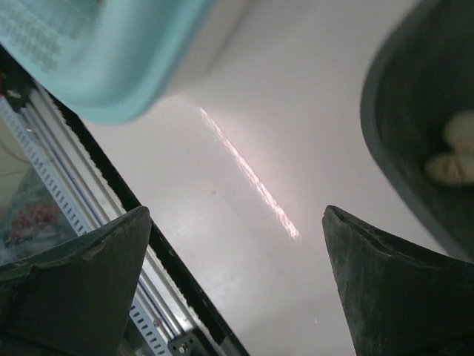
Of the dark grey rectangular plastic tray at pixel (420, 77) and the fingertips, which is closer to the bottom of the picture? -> the fingertips
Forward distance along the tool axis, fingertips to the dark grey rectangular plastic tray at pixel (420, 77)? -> 9.7 centimetres
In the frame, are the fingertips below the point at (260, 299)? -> no
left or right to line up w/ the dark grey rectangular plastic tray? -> right
